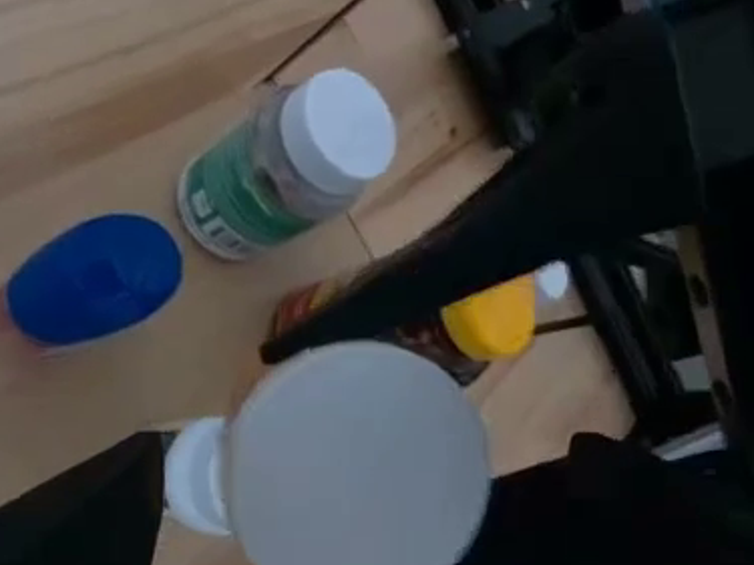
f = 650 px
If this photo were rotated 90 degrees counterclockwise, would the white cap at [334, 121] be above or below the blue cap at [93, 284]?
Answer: Above.
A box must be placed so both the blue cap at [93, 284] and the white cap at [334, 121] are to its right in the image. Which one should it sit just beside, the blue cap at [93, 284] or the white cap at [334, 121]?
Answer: The blue cap.
